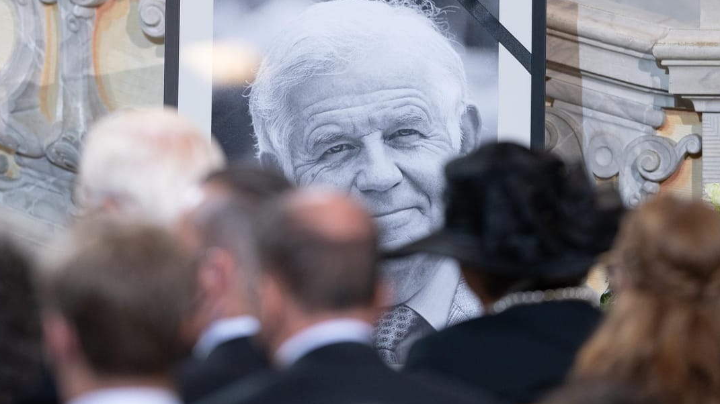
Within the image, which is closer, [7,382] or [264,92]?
[7,382]

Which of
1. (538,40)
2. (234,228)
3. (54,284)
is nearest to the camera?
(54,284)

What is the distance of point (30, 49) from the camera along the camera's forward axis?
12241 millimetres

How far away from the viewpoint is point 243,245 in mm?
5202

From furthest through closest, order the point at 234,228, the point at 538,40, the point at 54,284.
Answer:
the point at 538,40, the point at 234,228, the point at 54,284

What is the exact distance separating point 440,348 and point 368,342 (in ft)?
2.90

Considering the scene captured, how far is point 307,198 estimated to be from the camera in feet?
14.9

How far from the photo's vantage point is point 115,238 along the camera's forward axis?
3.88 m

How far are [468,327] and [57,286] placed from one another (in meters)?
1.76

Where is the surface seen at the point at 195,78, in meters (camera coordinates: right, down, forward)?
(-0.63, -0.48, 10.92)

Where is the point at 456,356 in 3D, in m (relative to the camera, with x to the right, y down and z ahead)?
(0.18, 0.29, 5.40)

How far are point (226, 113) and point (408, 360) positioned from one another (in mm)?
5474

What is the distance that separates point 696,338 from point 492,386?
57cm

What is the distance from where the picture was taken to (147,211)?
5.88 meters

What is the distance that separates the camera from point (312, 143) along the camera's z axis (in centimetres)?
1100

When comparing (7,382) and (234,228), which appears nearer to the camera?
(7,382)

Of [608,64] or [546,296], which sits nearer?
[546,296]

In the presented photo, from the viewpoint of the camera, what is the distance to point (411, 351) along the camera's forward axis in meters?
5.63

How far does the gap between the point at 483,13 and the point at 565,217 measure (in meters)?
5.27

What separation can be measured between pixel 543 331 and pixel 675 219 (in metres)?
0.58

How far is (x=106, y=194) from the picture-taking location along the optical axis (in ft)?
19.3

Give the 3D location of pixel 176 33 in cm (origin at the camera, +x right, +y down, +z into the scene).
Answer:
(-71, -65, 1092)

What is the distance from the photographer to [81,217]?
5.89 meters
